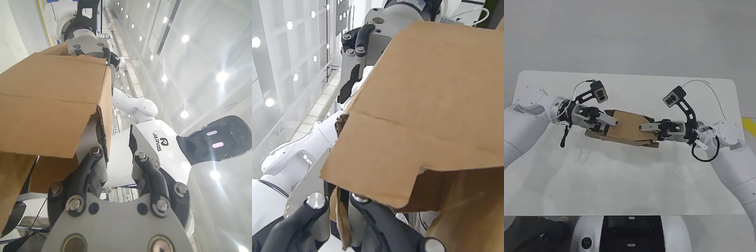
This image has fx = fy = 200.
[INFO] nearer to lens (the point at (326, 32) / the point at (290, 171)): the point at (290, 171)
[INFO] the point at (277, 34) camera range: 483 centimetres
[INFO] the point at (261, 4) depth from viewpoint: 421 centimetres
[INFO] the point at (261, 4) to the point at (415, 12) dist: 549 centimetres
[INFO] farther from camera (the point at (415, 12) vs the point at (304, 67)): the point at (304, 67)
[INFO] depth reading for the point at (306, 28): 587 centimetres
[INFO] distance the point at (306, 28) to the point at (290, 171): 648 centimetres
